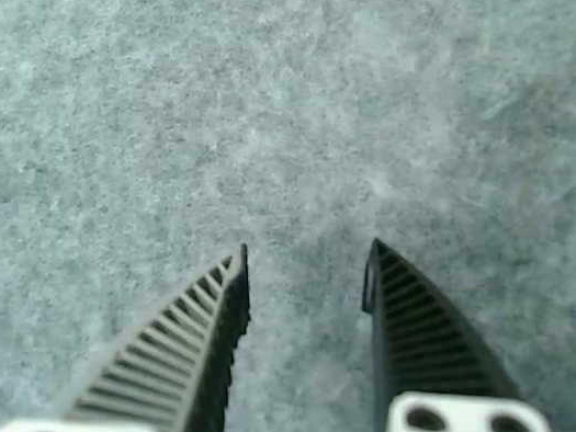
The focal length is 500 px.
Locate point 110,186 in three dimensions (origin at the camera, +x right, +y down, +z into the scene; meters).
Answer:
(-0.052, -0.009, 0.146)

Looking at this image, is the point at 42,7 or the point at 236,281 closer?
the point at 236,281

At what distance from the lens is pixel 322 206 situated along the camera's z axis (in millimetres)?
134

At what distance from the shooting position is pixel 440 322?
9.7cm

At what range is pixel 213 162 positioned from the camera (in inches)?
5.55

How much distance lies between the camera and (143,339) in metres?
0.096

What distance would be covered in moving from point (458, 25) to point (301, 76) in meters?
0.045

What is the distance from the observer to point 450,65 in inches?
5.32

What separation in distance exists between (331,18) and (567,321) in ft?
0.334

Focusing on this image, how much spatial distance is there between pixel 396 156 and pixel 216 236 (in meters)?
0.053

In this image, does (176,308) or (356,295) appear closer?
(176,308)

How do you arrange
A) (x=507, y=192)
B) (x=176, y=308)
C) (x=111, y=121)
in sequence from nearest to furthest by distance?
(x=176, y=308) < (x=507, y=192) < (x=111, y=121)

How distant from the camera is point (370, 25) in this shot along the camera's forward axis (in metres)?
0.141

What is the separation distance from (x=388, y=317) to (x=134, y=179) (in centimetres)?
8.5

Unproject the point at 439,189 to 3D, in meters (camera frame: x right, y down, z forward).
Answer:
(0.040, -0.007, 0.130)

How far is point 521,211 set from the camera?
127 mm

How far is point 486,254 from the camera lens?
126mm

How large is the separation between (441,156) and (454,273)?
0.031 metres

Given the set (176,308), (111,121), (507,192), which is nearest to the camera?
(176,308)

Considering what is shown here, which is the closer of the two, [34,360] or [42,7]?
[34,360]

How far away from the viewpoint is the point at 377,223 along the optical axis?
131mm

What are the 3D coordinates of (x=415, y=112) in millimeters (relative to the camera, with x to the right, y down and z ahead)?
(34, -28, 134)
